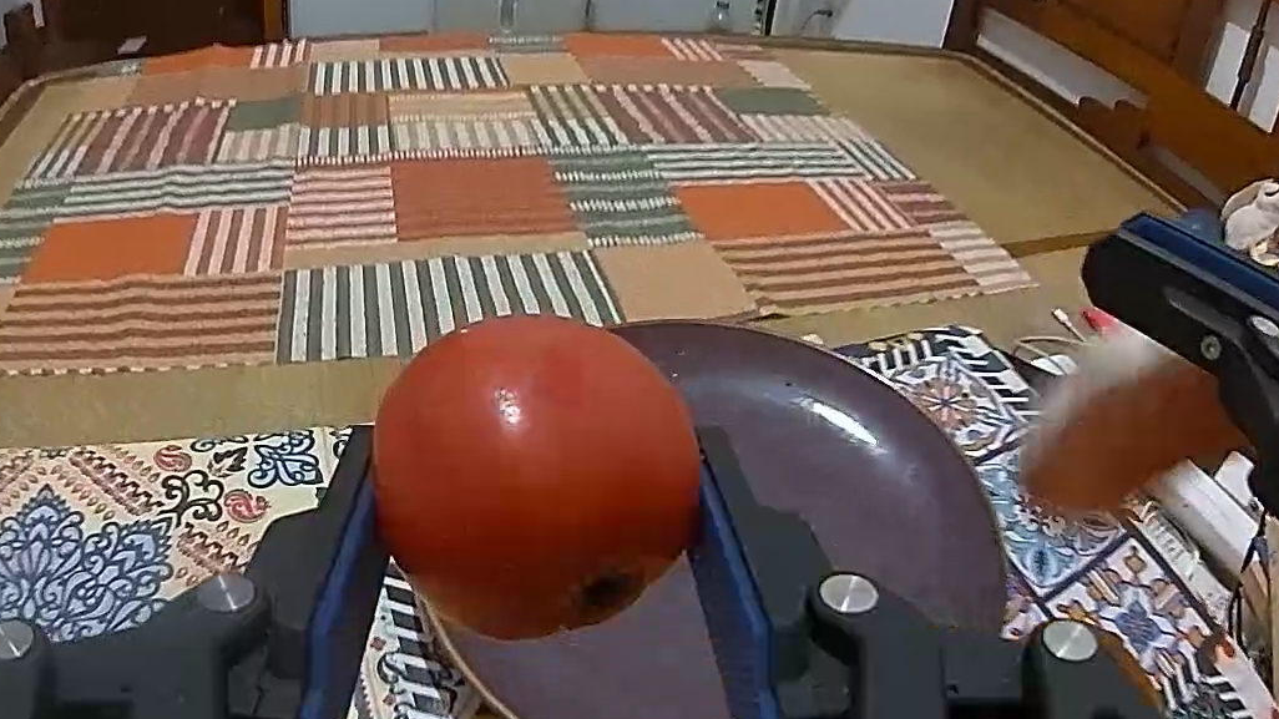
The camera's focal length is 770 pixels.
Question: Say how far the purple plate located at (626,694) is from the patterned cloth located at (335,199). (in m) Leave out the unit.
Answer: 0.677

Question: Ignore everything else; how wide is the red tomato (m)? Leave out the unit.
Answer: 0.043

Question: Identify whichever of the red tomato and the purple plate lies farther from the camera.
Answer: purple plate

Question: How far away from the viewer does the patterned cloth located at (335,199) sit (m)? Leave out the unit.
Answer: 0.793

